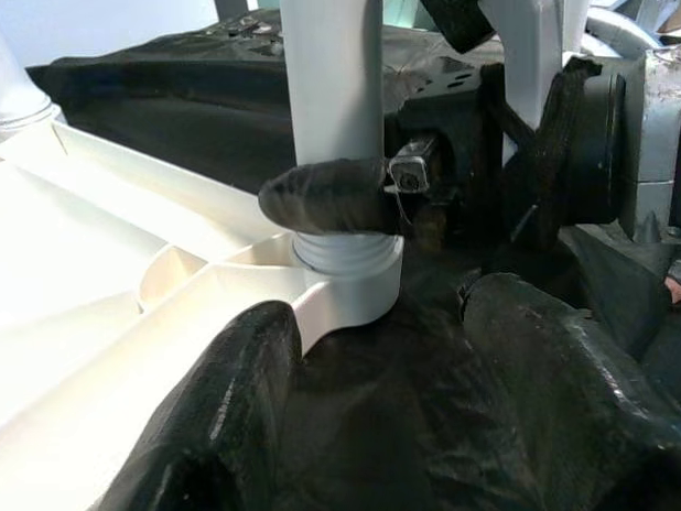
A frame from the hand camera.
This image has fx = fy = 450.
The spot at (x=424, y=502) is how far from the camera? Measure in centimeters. 15.1 cm
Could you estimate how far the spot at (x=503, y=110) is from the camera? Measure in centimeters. 13.1 cm
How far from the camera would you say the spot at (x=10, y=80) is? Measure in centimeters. 31.7 cm
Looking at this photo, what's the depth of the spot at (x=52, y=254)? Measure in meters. 0.247 m
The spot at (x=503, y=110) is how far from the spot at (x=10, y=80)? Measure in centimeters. 34.5 cm
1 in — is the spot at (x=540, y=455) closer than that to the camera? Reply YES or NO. NO
